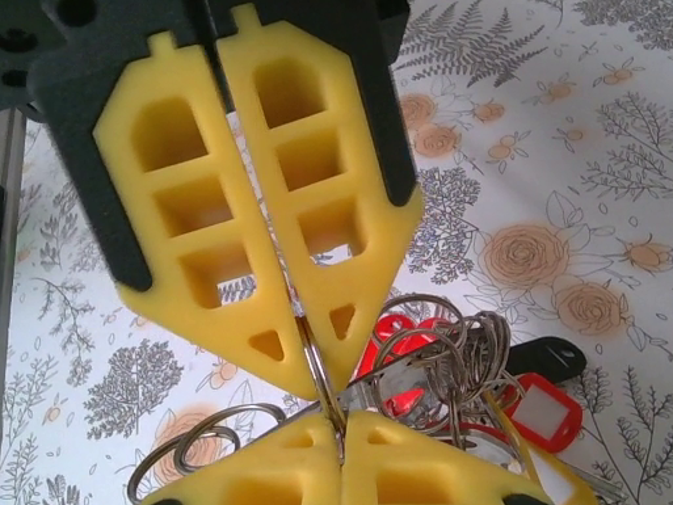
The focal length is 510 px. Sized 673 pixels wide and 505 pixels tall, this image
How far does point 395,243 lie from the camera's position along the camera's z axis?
0.282 feet

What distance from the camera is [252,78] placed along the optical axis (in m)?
0.08

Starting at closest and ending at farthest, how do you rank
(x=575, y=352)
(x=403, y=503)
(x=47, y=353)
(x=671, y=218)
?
(x=403, y=503), (x=575, y=352), (x=671, y=218), (x=47, y=353)

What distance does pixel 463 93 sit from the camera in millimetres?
350

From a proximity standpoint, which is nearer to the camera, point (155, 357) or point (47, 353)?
point (155, 357)

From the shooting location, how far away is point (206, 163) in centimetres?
7.9

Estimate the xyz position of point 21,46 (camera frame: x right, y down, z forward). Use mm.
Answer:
(-56, -37, 90)

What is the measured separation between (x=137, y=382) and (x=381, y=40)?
266mm

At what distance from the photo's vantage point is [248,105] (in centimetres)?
7.9

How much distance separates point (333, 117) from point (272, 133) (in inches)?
0.40

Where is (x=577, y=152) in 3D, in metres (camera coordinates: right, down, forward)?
(0.135, -0.056, 0.286)

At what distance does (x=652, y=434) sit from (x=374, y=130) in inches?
7.14

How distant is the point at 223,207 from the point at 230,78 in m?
0.02

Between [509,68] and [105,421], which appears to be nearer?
[105,421]

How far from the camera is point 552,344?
0.712 ft

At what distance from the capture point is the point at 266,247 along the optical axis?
83 mm

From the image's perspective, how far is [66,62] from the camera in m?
0.07
